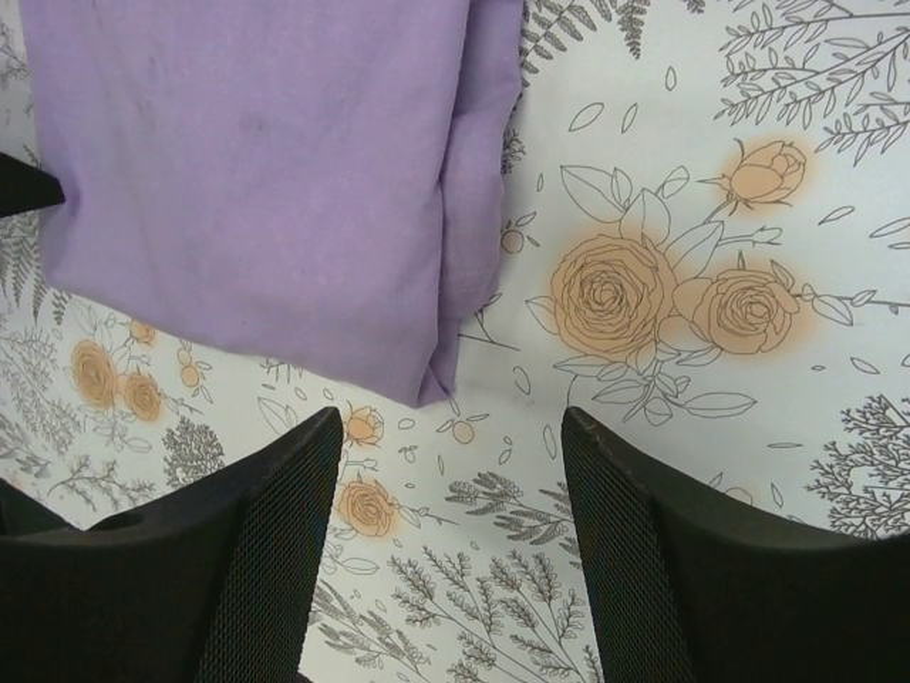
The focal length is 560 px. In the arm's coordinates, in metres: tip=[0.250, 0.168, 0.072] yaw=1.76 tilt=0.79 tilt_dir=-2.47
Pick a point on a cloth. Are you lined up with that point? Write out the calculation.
Cloth: pixel (276, 167)
Where the gripper would land if it went straight down: (524, 371)
Offset right in the image ≈ -0.080 m
Offset up in the image ≈ 0.072 m
Image right, in the arm's axes = (cos(yaw), sin(yaw)) = (cos(1.76), sin(1.76)) = (-0.188, 0.982)
Image up, in the arm's axes = (-sin(yaw), cos(yaw)) = (-0.982, -0.188)
Move = offset right · image right + offset up · image up = -0.080 · (-0.188, 0.982) + 0.072 · (-0.982, -0.188) = (-0.056, -0.092) m
New position = tip + move = (0.250, 0.168) + (-0.056, -0.092) = (0.194, 0.076) m
Distance to move = √((-0.056)² + (-0.092)²) = 0.108 m
Lined up (within 0.02 m)? 0.108 ≥ 0.02, so no
